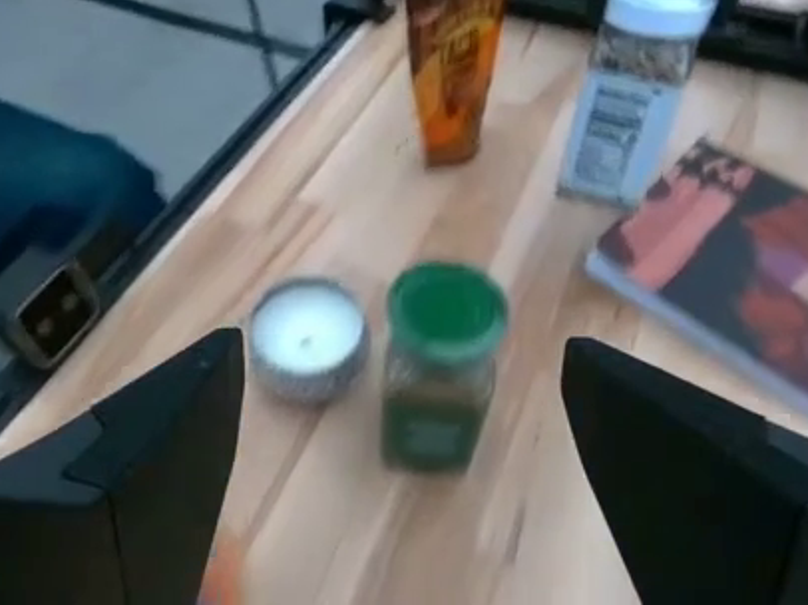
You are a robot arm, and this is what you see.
Operator: Hey, is the hand aimed at the bagel-seasoning jar at column 448, row 305 to within about 20 millimetres? True or false?
Robot: False.
Operator: Measure the sideways offset of the white-lidded jar at column 659, row 6 from the jaws. No need to be exact. Tell me briefly.
Robot: About 115 millimetres to the right, I think.
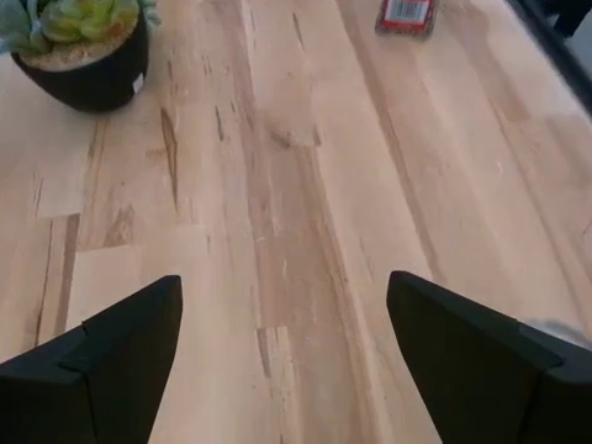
Operator: Measure the sideways offset of the potted plant from the jaws. No need to be exact. Tell me briefly.
Robot: About 131 millimetres to the left, I think.
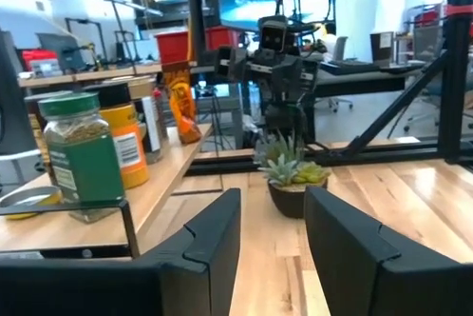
Operator: Measure the sideways offset of the green-lidded jar at column 77, row 129 from the jaws. No need to be exact. Tell me briefly.
Robot: About 148 millimetres to the left, I think.
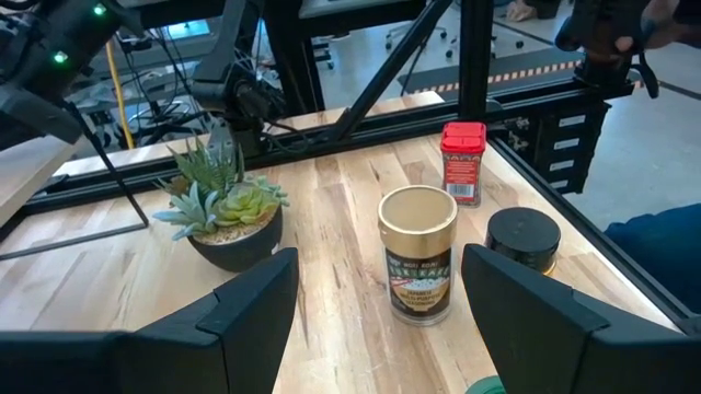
Operator: Measure the sideways offset of the red-topped jar at column 463, row 140 from the jaws. No need to be exact. Tell me briefly.
Robot: About 111 millimetres to the right, I think.
